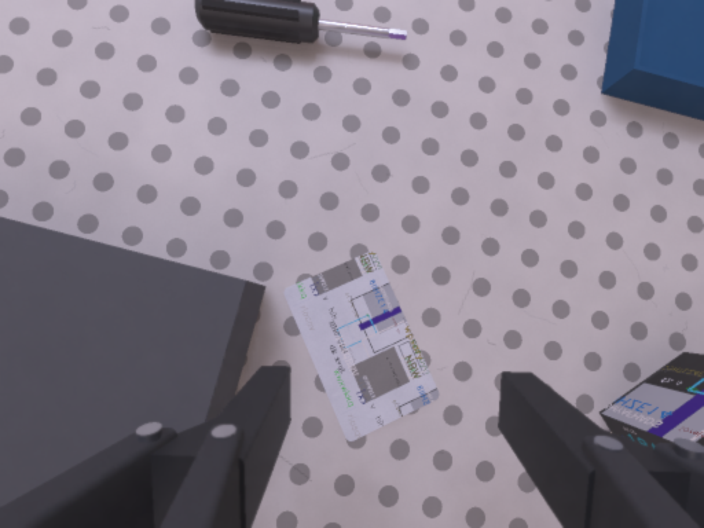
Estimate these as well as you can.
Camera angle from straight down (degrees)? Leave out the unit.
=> 7
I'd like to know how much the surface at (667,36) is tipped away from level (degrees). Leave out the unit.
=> 0
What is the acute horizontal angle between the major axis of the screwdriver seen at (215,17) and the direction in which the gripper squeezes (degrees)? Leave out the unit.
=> 4
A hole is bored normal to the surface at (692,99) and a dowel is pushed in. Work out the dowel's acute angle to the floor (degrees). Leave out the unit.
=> 0
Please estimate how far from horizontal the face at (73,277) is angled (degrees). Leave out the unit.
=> 0
